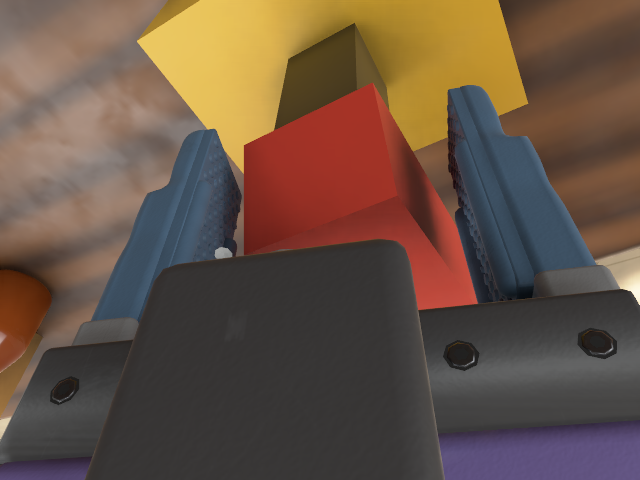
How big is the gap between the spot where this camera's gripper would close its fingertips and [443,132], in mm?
83

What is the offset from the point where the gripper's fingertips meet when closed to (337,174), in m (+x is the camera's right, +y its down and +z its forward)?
(0.000, 0.013, -0.029)

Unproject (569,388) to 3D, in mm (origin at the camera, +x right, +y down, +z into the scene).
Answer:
(32, 19, 62)

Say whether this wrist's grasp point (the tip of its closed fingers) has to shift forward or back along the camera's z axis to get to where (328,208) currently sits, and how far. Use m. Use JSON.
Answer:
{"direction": "back", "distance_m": 0.033}

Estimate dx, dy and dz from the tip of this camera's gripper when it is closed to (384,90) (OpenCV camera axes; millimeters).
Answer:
(21, -31, 41)

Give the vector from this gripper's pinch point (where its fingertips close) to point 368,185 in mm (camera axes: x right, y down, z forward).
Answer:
(7, 16, -36)

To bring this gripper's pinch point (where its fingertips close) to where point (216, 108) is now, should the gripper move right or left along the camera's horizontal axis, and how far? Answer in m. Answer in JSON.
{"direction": "left", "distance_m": 0.051}

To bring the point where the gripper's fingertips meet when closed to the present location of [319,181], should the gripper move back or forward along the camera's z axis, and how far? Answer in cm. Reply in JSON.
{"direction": "back", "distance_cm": 2.7}

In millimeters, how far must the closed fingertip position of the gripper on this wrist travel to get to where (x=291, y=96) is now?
29

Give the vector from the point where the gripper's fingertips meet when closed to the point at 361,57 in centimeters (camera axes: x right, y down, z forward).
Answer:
(1.0, -3.6, 1.9)

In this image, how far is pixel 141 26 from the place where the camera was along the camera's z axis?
0.241 m

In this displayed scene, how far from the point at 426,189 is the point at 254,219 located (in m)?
0.060

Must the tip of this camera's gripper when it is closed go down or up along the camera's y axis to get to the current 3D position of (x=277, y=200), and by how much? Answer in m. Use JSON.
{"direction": "down", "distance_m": 0.019}

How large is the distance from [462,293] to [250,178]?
0.079 m

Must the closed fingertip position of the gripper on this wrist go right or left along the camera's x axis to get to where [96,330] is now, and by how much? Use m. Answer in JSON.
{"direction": "left", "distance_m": 0.049}

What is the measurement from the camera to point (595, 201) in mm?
305

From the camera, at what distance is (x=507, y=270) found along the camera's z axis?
0.295 ft

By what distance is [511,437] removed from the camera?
5.8cm

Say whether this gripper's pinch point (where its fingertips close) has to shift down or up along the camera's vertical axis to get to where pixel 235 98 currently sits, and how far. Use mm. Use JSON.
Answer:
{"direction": "up", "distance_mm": 32}

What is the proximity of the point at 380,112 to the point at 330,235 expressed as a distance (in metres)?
0.036
